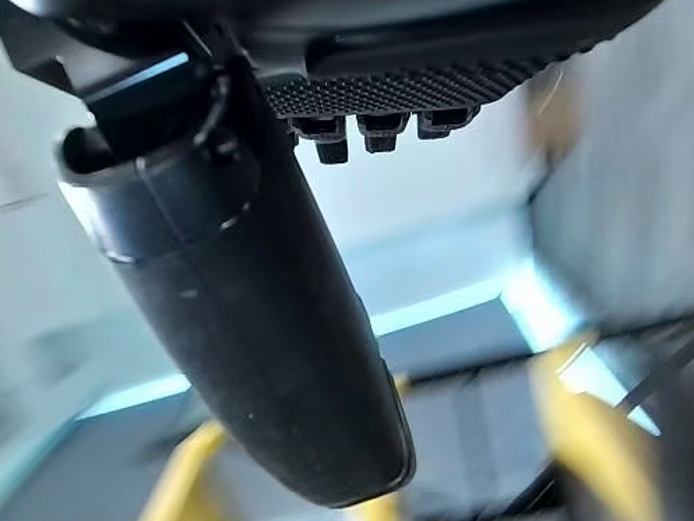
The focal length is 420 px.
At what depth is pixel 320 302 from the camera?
64 mm

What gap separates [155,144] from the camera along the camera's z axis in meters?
0.053

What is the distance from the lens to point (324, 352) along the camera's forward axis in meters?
0.066

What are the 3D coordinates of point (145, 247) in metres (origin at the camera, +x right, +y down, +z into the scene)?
(-0.026, -0.002, 0.054)

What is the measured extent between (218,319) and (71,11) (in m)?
0.039

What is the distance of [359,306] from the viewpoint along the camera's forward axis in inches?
2.88

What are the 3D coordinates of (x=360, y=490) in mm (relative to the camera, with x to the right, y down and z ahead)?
(3, 44, 79)

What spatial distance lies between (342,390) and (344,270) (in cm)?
2.0

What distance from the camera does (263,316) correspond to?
6.0 centimetres

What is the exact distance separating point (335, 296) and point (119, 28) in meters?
0.044

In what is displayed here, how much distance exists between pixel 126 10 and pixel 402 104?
44mm

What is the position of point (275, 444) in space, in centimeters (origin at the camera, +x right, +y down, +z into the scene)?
(-1.2, 3.1, 7.1)

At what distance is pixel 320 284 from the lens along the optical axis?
0.064 metres

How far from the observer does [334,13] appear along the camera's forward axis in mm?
49

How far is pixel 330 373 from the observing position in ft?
0.220

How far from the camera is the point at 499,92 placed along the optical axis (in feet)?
0.226

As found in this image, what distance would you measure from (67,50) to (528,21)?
2.13 inches

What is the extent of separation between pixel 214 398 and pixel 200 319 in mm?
16
